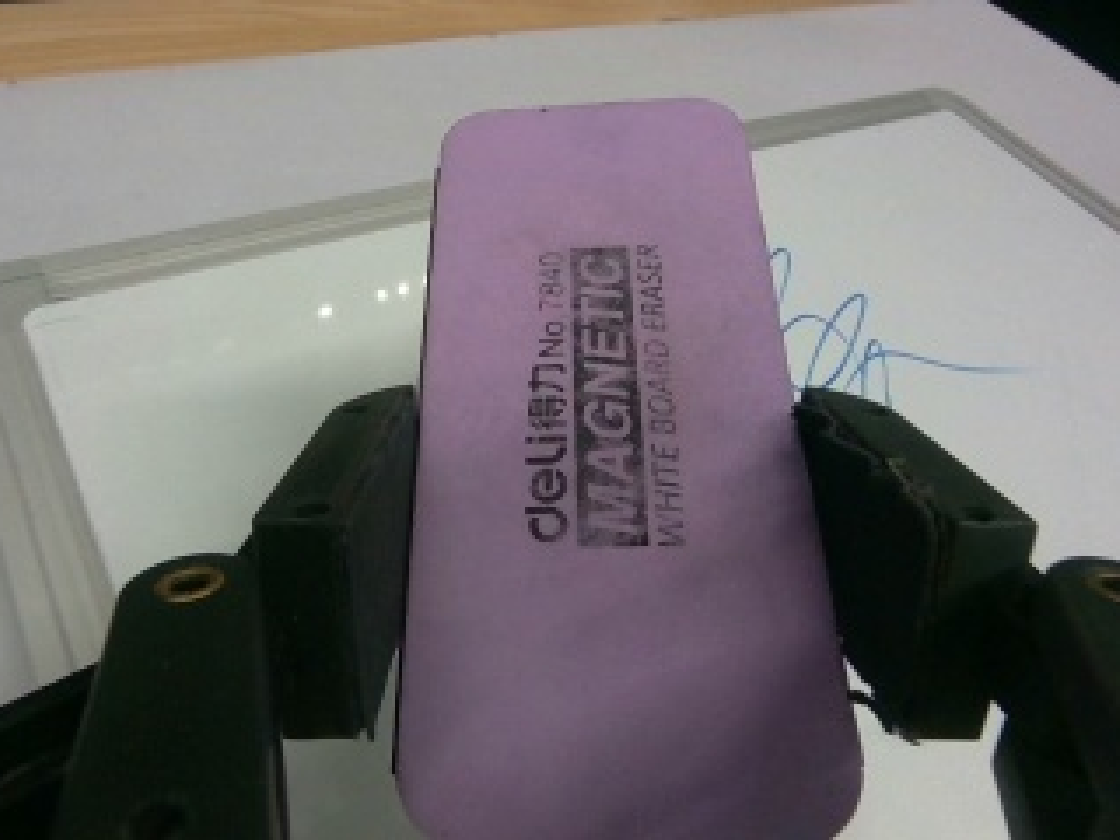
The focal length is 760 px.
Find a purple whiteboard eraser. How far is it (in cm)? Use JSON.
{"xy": [624, 708], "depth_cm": 8.1}
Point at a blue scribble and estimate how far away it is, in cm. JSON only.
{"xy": [852, 358], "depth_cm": 25.4}
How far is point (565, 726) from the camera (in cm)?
8.1
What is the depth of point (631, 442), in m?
0.095
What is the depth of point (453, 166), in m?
0.126
